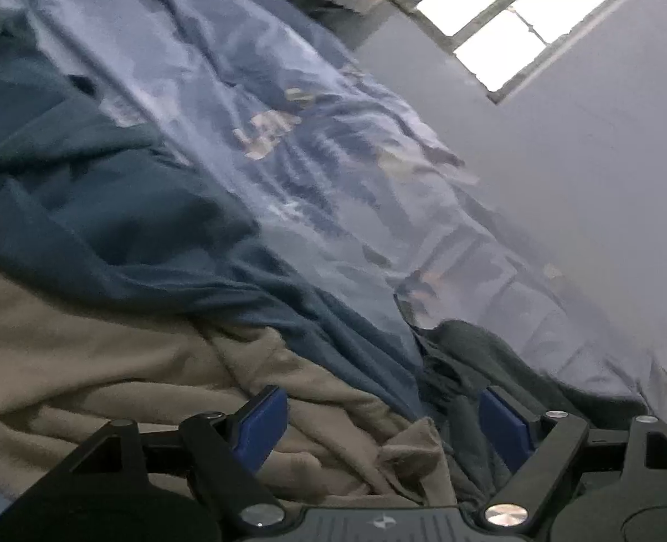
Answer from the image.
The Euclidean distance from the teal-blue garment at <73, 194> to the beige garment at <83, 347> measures 7.7 cm.
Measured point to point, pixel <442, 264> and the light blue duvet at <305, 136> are 34.7 cm apart.
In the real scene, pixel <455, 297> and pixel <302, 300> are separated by 54.1 cm, point to point.
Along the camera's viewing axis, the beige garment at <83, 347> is 15.6 cm out.
